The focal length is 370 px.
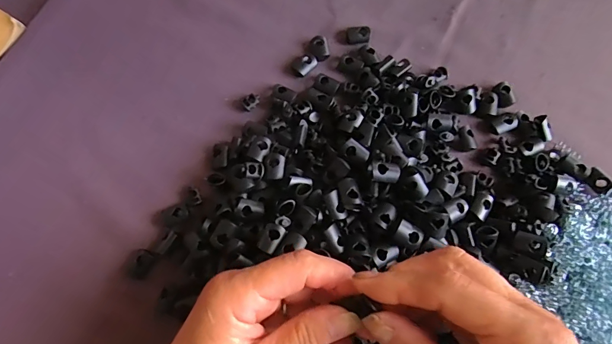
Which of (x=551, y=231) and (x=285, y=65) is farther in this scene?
(x=285, y=65)

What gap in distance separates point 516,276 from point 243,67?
262 millimetres

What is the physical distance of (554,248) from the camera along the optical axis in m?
0.258

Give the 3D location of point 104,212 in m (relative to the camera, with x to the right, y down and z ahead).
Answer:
(-0.158, 0.032, 0.292)

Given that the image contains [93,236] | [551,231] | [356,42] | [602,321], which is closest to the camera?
[602,321]

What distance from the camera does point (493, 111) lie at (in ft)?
0.998

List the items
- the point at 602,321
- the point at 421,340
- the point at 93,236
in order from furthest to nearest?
1. the point at 93,236
2. the point at 602,321
3. the point at 421,340

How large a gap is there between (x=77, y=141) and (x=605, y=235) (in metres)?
0.408

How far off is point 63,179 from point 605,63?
0.462 meters

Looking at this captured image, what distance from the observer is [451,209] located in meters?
0.262

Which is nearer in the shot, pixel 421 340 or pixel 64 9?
pixel 421 340

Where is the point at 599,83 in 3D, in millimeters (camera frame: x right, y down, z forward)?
(249, -75, 316)

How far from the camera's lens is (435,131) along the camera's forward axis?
291mm

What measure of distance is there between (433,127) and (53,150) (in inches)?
11.92

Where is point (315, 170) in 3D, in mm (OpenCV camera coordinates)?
(7, -1, 268)

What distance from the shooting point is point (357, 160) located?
0.263 m

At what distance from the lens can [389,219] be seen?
0.251m

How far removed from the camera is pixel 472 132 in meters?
0.298

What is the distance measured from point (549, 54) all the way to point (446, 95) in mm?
110

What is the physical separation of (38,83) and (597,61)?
478mm

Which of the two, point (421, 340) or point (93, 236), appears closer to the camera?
point (421, 340)

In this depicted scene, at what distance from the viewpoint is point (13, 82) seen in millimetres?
322

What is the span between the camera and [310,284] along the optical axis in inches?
7.43
